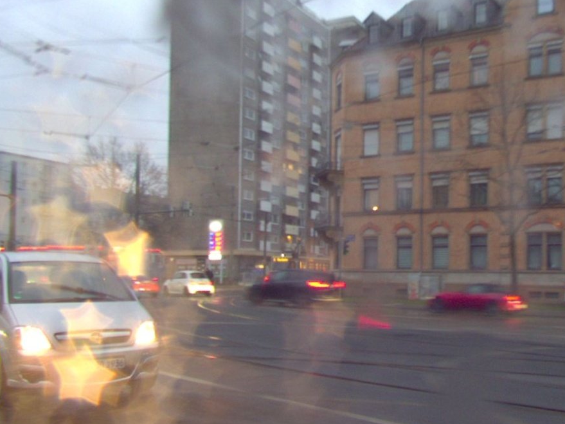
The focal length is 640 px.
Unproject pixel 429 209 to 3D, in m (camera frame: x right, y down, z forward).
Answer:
(8.73, -0.17, 37.38)

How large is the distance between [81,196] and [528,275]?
40.1 meters

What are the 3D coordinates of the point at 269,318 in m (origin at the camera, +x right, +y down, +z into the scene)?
(-0.39, 3.35, 20.75)

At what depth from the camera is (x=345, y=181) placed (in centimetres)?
4100

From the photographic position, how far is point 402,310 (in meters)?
28.5

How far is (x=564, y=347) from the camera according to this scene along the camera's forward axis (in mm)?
12672

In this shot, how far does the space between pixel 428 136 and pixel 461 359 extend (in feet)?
93.9

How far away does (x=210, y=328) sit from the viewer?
1706cm

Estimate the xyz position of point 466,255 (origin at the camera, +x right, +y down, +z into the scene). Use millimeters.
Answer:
(10611, 2380, 35713)

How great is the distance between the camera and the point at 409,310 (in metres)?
28.2

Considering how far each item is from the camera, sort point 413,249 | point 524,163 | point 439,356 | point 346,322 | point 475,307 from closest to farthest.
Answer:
point 439,356 < point 346,322 < point 475,307 < point 524,163 < point 413,249

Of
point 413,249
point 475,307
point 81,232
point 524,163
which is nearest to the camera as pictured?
point 475,307

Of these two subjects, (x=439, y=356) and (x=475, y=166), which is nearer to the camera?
(x=439, y=356)

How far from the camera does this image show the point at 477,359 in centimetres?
1074

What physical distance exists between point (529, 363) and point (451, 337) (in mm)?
4409

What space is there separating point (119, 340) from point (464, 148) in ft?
104

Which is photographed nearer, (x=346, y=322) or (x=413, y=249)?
(x=346, y=322)

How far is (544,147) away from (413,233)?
8.90 meters

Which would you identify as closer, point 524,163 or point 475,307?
point 475,307

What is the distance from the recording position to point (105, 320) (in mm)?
7807

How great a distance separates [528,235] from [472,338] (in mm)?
20909

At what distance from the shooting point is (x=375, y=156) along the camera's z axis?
40010 mm

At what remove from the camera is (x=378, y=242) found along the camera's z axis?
39147 millimetres
